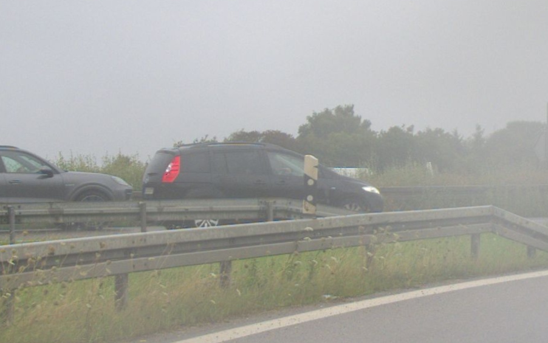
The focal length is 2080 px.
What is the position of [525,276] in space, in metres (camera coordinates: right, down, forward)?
(2.71, 1.12, 22.44)

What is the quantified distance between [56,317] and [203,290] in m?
2.95

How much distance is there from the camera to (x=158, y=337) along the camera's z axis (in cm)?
1520

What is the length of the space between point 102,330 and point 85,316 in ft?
1.89

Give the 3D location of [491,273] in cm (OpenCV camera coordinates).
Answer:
(236, 110, 2249)

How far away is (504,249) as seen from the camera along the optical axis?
2725cm

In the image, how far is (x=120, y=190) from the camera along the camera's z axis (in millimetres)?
35714

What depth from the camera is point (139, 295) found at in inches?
654

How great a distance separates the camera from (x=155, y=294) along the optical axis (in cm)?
1810

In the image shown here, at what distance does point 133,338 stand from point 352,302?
3.99 meters

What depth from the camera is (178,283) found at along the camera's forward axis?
18717 millimetres

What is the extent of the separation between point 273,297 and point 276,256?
0.50 m

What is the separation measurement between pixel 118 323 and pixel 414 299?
4556mm

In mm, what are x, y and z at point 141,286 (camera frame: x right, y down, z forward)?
(-1045, 902, 16464)

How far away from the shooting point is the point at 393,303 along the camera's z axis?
1868 centimetres

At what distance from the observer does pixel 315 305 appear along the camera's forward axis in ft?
60.4

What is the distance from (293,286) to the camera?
62.9 ft
